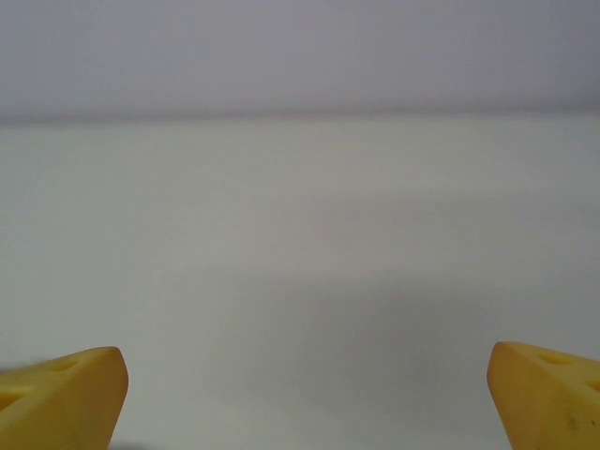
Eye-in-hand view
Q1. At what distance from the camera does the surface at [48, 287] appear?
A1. 11.6 inches

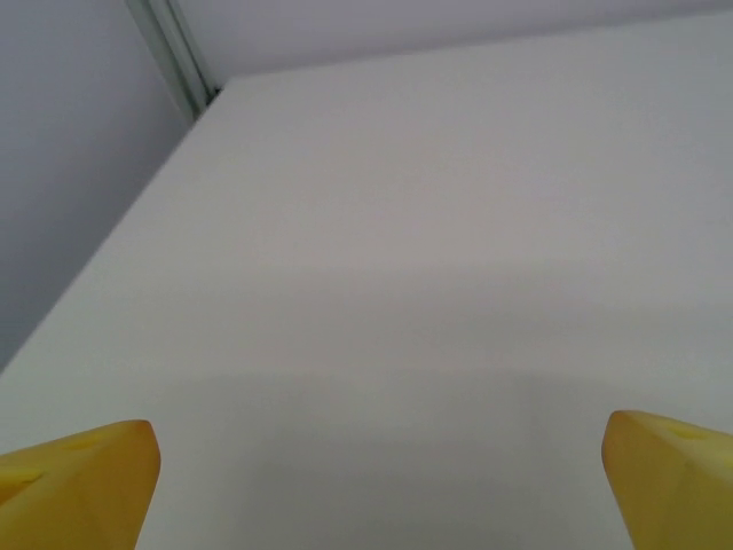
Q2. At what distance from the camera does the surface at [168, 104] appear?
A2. 18.4 inches

